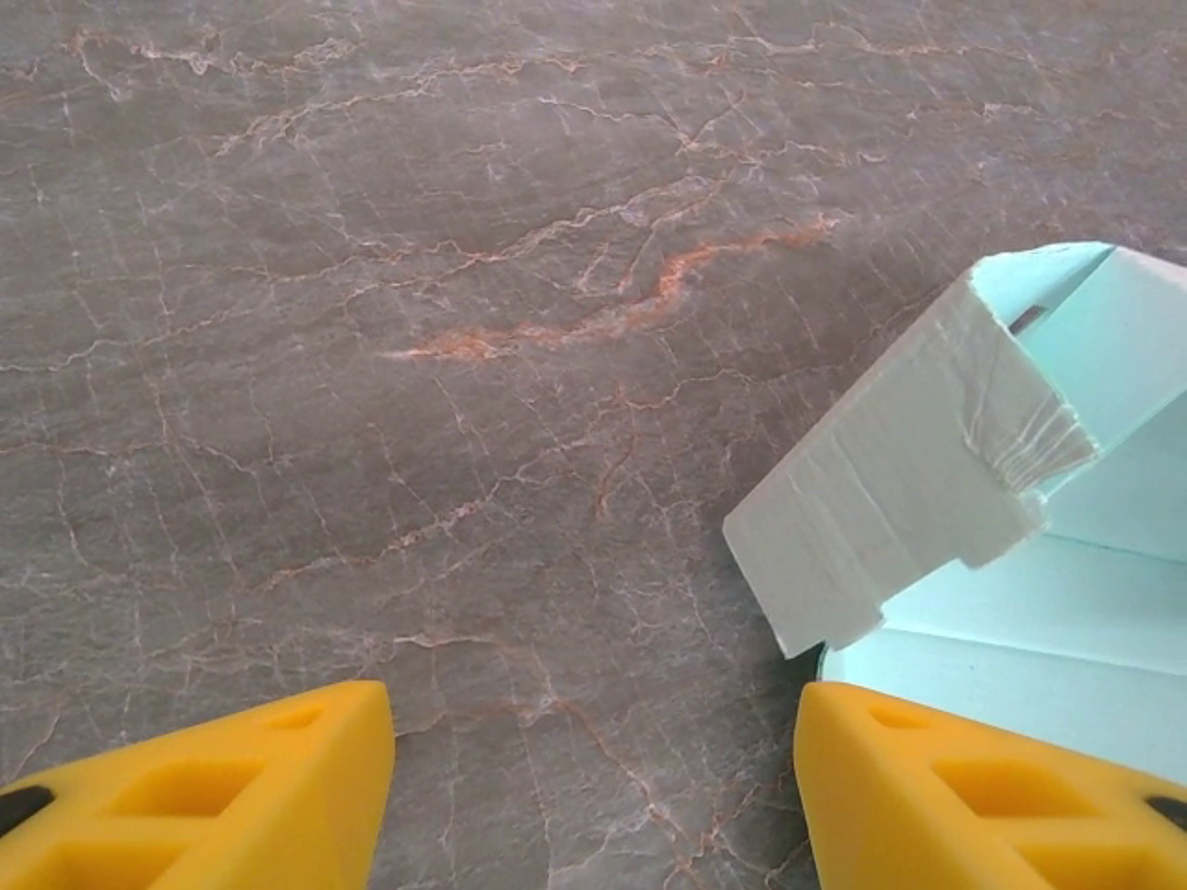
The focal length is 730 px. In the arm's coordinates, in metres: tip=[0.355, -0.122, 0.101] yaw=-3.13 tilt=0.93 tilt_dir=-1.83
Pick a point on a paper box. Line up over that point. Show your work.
Paper box: at (1037, 629)
Where the gripper would land: (471, 748)
Error right in the picture ≈ 0.172 m
Error up in the picture ≈ 0.035 m
Picture right, in the arm's axes = (cos(yaw), sin(yaw)) = (cos(-3.13), sin(-3.13)) = (-1.000, -0.012)
Picture up, in the arm's axes = (-sin(yaw), cos(yaw)) = (0.012, -1.000)
Move = error right × picture right + error up × picture up = 0.172 × (-1.000, -0.012) + 0.035 × (0.012, -1.000) = (-0.172, -0.037) m
Target = tip + move = (0.355, -0.122) + (-0.172, -0.037) = (0.183, -0.159) m
Length of the move = √((-0.172)² + (-0.037)²) = 0.176 m
Lined up before the move (within 0.02 m)? 0.176 ≥ 0.02, so no
